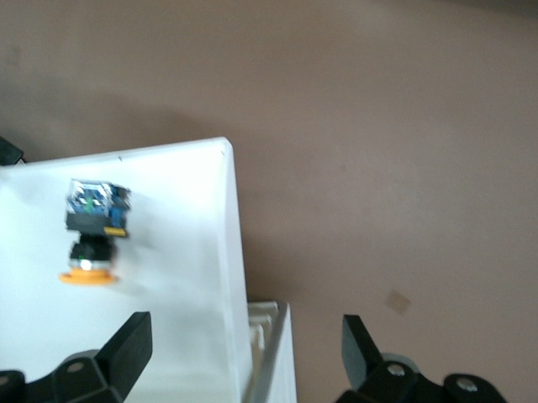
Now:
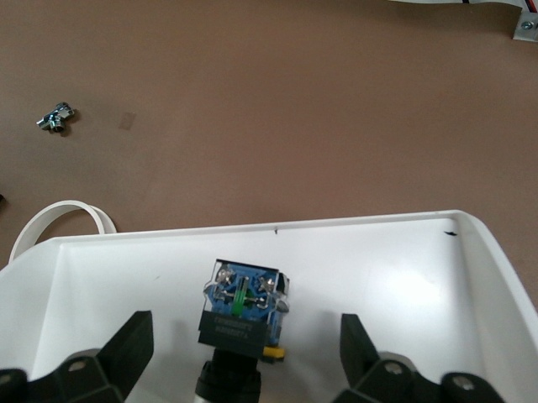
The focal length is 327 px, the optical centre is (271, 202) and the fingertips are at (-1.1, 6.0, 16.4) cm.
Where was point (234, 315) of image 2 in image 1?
[87, 213]
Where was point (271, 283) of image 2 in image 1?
[108, 192]
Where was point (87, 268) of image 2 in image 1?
out of view
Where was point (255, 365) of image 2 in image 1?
[107, 240]
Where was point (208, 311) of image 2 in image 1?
[70, 211]
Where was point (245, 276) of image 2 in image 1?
[91, 189]
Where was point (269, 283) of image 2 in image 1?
[107, 192]
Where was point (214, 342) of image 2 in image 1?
[77, 228]
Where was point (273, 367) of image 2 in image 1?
[124, 240]
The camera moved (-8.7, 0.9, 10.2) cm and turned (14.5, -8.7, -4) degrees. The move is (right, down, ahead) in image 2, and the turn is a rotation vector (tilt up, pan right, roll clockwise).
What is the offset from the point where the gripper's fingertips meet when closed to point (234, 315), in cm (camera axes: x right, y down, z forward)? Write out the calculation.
Same point in image 1: (87, 213)
Lens distortion: small
Corrected for the turn = (87, 213) rotated by (-14.5, 8.7, 4) degrees = (140, 284)
Shift in x = 140 - 234 = -94 px
Pixels from centre = 140 - 271 = -131 px
Depth = (focal length * move right - pixels from centre * move ahead) / shift = (327 * (-8.7) - (-131) * 10.2) / (-94) = (-2844.9 - (-1336.2)) / (-94) = -1508.7 / (-94) = 16.1 cm
Right of the camera = (x - centre x) * depth / focal length = (234 - 271) * 16.1 / 327 = -1.8 cm
Down from the camera = (y - centre y) * depth / focal length = (315 - 202) * 16.1 / 327 = 5.6 cm
Offset = (right, down, depth) - fingertips = (-1.8, 5.6, 16.1) - (-1.1, 6.0, 16.4) = (-0.7, -0.4, -0.3) cm
Between the fingers? yes
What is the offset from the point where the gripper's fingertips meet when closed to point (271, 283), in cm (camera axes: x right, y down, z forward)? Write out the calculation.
Same point in image 1: (108, 192)
Lens distortion: small
Corrected for the turn = (108, 192) rotated by (-14.5, 8.7, 4) degrees = (162, 265)
Shift in x = 162 - 271 = -109 px
Pixels from centre = 162 - 271 = -109 px
Depth = (focal length * move right - pixels from centre * move ahead) / shift = (327 * (-8.7) - (-109) * 10.2) / (-109) = (-2844.9 - (-1111.8)) / (-109) = -1733.1 / (-109) = 15.9 cm
Right of the camera = (x - centre x) * depth / focal length = (271 - 271) * 15.9 / 327 = 0.0 cm
Down from the camera = (y - centre y) * depth / focal length = (283 - 202) * 15.9 / 327 = 3.9 cm
Offset = (right, down, depth) - fingertips = (0.0, 3.9, 15.9) - (-1.1, 6.0, 16.4) = (1.1, -2.1, -0.5) cm
Between the fingers? no
